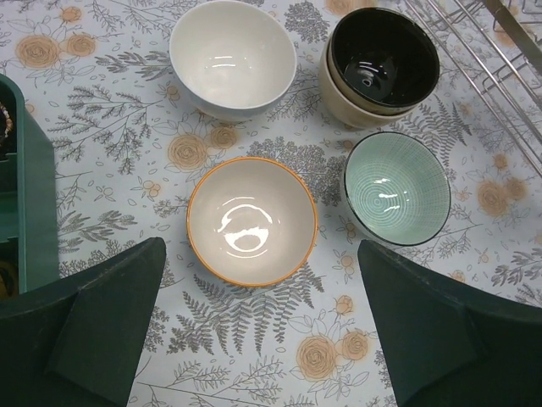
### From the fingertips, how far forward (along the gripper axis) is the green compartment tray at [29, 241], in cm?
Roughly 3.9cm ahead of the tips.

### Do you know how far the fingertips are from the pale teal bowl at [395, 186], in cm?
Around 25.7cm, I'd say.

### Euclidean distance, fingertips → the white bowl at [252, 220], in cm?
Something like 18.4cm.

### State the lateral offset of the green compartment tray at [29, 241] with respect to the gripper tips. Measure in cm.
Just about 15.5cm to the left.

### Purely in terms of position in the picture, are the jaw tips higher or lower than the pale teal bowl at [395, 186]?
The jaw tips are lower in the picture.

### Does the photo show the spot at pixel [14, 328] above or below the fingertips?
The spot at pixel [14, 328] appears below the fingertips in the photo.

